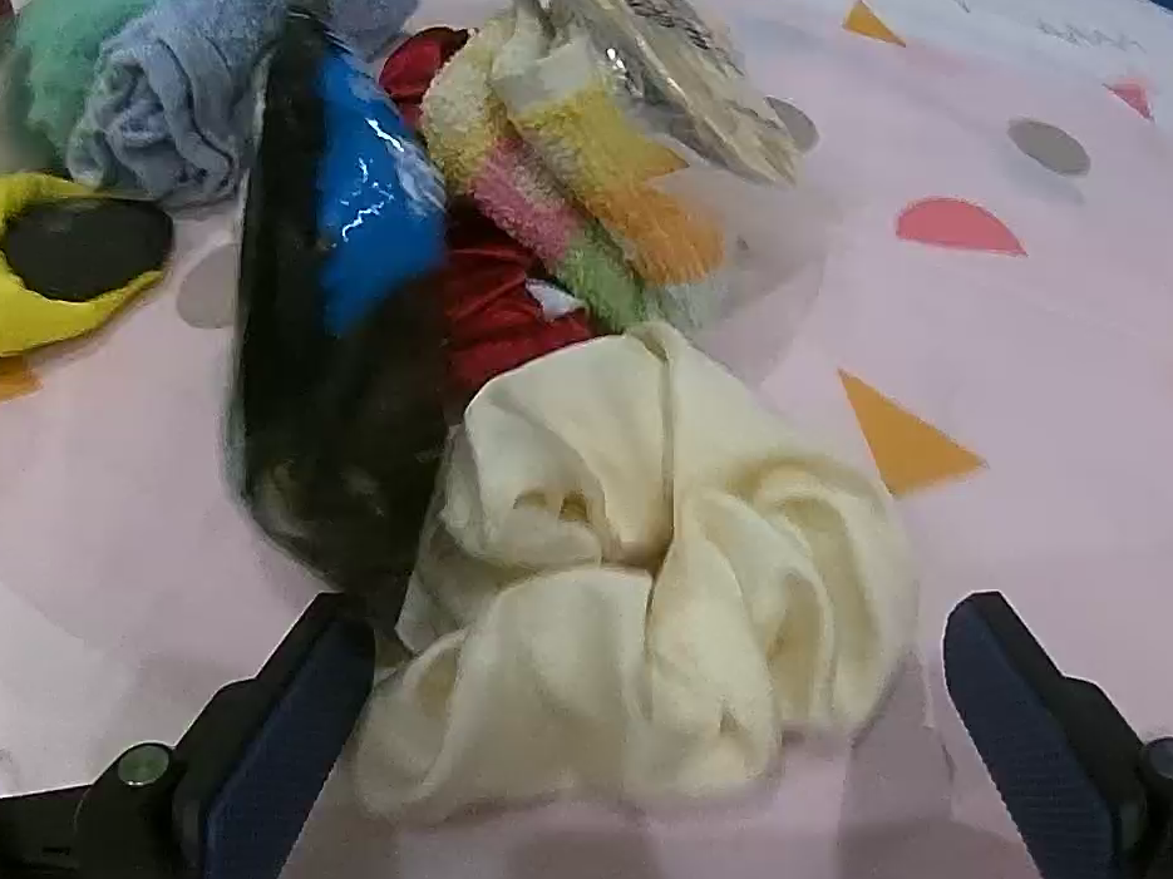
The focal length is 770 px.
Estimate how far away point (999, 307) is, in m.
0.18
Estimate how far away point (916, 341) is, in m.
0.17
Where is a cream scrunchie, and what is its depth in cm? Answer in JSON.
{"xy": [654, 586], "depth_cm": 10.7}
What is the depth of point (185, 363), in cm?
14.8
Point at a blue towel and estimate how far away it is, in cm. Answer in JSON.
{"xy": [166, 115], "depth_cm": 14.6}
